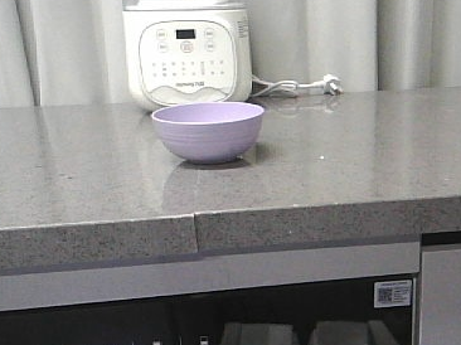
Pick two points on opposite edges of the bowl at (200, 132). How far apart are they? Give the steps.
Actual size ≈ 11.7 cm
Edges: (156, 132), (258, 132)
Size in the image = 258 − 156 = 102 px
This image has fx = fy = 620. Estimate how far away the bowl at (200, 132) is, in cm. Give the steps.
Depth = focal length × actual size ÷ size in the image = 620 × 11.7 ÷ 102 = 71.1 cm
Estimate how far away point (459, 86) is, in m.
1.248
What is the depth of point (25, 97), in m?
1.149
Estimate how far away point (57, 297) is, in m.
0.601
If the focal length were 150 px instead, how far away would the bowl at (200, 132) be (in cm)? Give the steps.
Depth = focal length × actual size ÷ size in the image = 150 × 11.7 ÷ 102 = 17.2 cm
